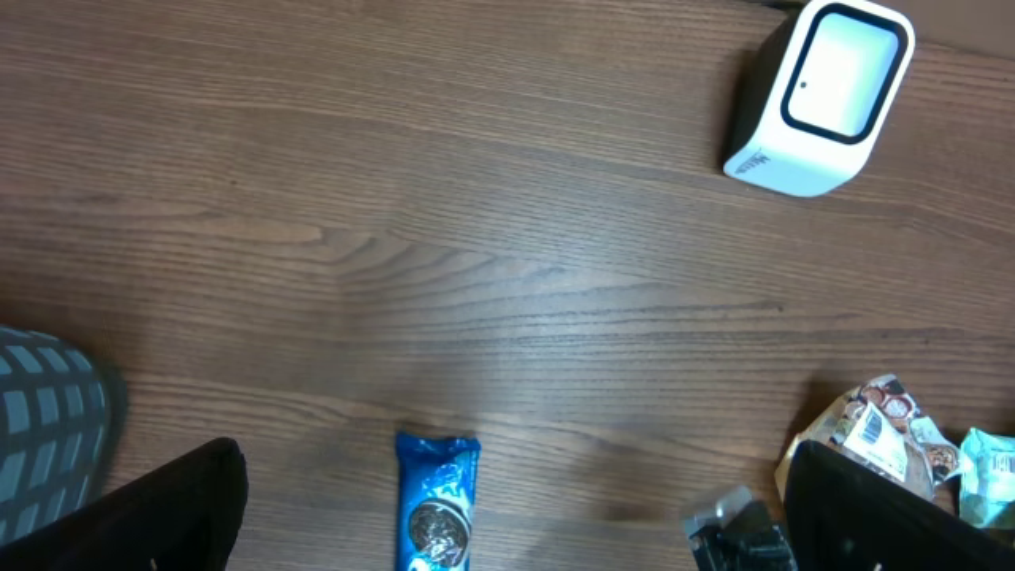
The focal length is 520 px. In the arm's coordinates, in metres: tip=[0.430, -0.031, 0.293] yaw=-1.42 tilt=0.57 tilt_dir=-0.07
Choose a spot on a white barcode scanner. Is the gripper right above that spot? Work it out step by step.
White barcode scanner: at (830, 65)
Where the gripper would land: (452, 369)
Offset right in the picture ≈ 0.256 m
Offset up in the picture ≈ 0.217 m
Picture right, in the arm's axes = (cos(yaw), sin(yaw)) = (cos(-1.42), sin(-1.42)) = (0.150, -0.989)
Picture up, in the arm's axes = (-sin(yaw), cos(yaw)) = (0.989, 0.150)
Move = offset right · picture right + offset up · picture up = 0.256 · (0.150, -0.989) + 0.217 · (0.989, 0.150) = (0.253, -0.221) m
New position = tip + move = (0.430, -0.031) + (0.253, -0.221) = (0.683, -0.252) m
Length of the move = √(0.253² + (-0.221)²) = 0.336 m
Lined up (within 0.02 m)? 0.336 ≥ 0.02, so no
